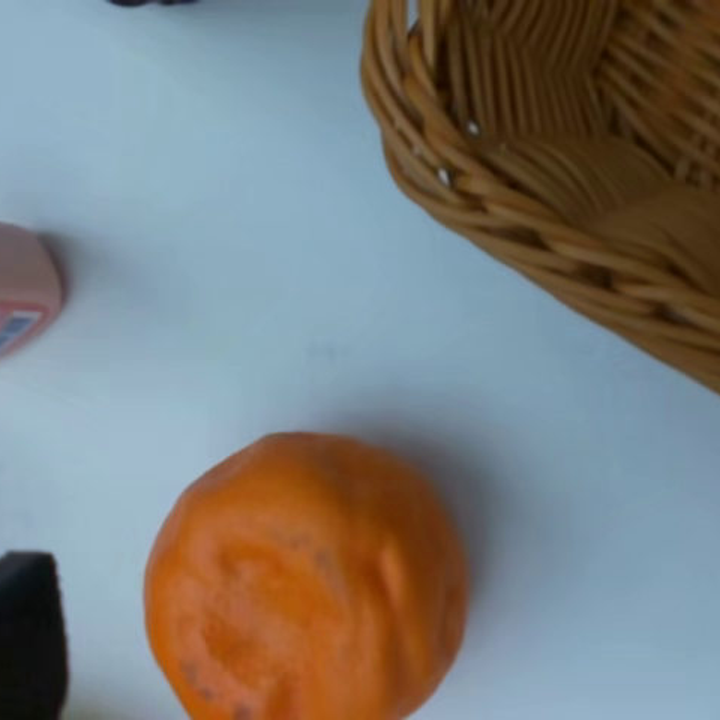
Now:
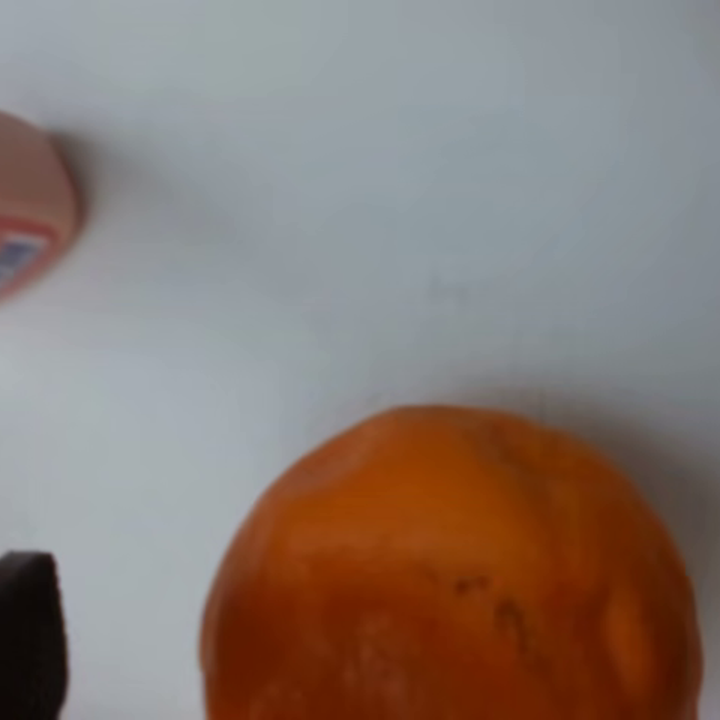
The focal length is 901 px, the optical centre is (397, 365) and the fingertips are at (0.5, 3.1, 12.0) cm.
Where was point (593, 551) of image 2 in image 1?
[374, 520]
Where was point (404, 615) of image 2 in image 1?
[261, 561]
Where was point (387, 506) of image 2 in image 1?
[254, 496]
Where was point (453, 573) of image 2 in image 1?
[290, 536]
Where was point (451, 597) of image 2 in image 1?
[289, 550]
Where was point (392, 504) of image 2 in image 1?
[256, 495]
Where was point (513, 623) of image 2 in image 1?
[324, 564]
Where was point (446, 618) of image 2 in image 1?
[285, 563]
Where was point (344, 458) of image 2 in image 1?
[231, 468]
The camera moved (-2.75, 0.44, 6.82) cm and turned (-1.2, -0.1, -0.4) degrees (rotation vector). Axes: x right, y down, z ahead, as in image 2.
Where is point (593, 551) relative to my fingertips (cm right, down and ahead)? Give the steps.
Same point in image 1: (374, 520)
Lens distortion: small
Corrected for the turn = (374, 520) rotated by (1.2, 0.1, 0.4) degrees = (375, 500)
Disparity in x = 375 - 593 = -218 px
Pixels from centre = 375 - 397 = -22 px
Depth = (focal length * move right - pixels from centre * move ahead) / disparity = (901 * (-2.75) - (-22) * 6.82) / (-218) = (-2477.75 - (-150.04)) / (-218) = -2327.71 / (-218) = 10.7 cm
Right of the camera = (x - centre x) * depth / focal length = (593 - 397) * 10.7 / 901 = 2.3 cm
Down from the camera = (y - centre y) * depth / focal length = (551 - 365) * 10.7 / 901 = 2.2 cm
Offset = (right, down, depth) - fingertips = (2.3, 2.2, 10.7) - (0.5, 3.1, 12.0) = (1.8, -0.9, -1.3) cm
Would closing now pinch that exact spot? maybe
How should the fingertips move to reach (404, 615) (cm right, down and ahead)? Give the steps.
Same point in image 1: (261, 561)
Lens distortion: small
Corrected for the turn = (261, 561) rotated by (1.2, 0.1, 0.4) degrees = (262, 540)
Disparity in x = 262 - 404 = -142 px
Pixels from centre = 262 - 397 = -135 px
Depth = (focal length * move right - pixels from centre * move ahead) / disparity = (901 * (-2.75) - (-135) * 6.82) / (-142) = (-2477.75 - (-920.7)) / (-142) = -1557.05 / (-142) = 11.0 cm
Right of the camera = (x - centre x) * depth / focal length = (404 - 397) * 11.0 / 901 = 0.1 cm
Down from the camera = (y - centre y) * depth / focal length = (615 - 365) * 11.0 / 901 = 3.1 cm
Offset = (right, down, depth) - fingertips = (0.1, 3.1, 11.0) - (0.5, 3.1, 12.0) = (-0.4, 0.0, -1.0) cm
Would closing now pinch that exact spot? yes
